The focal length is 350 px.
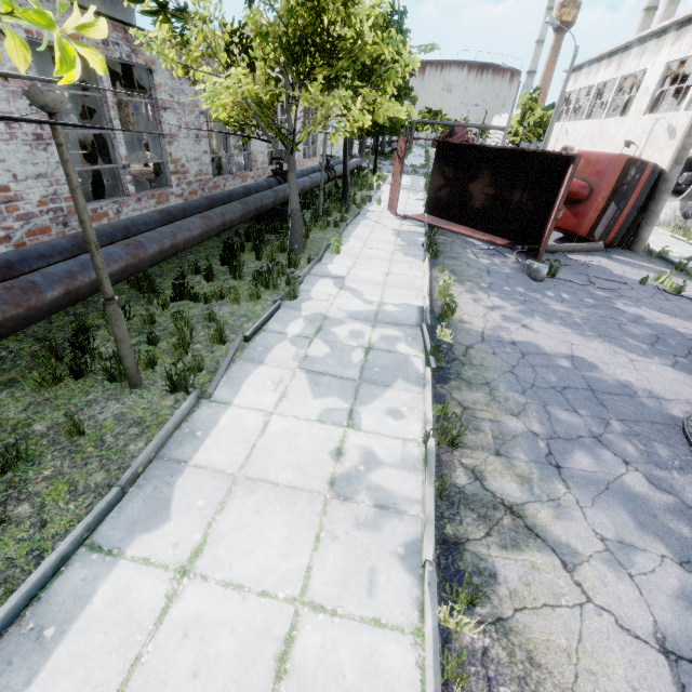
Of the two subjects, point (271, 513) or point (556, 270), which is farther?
point (556, 270)

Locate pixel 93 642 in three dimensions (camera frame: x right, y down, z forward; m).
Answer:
(-1.82, 2.14, 2.49)

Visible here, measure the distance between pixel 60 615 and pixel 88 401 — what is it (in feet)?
8.52

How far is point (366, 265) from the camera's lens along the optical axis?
9.85 m

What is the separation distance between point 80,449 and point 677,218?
25.4 metres

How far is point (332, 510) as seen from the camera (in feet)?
11.4

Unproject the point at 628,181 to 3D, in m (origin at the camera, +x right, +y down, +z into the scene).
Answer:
(10.24, -5.97, 12.53)

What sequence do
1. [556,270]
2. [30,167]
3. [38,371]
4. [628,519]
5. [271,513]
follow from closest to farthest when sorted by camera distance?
1. [271,513]
2. [628,519]
3. [38,371]
4. [30,167]
5. [556,270]

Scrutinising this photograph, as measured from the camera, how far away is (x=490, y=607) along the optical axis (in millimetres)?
2879

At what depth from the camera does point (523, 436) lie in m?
4.59

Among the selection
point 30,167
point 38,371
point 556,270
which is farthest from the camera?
point 556,270

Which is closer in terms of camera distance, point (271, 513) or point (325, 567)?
point (325, 567)

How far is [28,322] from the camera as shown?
4398mm

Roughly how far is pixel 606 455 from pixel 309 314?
5258mm

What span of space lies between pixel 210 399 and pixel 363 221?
465 inches

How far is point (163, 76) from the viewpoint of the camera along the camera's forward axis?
10.3 metres

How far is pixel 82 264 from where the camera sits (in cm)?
512

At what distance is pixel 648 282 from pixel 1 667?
46.8ft

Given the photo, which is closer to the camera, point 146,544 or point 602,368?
point 146,544

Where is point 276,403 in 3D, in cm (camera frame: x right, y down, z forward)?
(-96, 79, 474)

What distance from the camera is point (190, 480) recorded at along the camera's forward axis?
3.65m

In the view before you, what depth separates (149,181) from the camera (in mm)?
18062

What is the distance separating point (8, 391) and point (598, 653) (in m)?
6.88
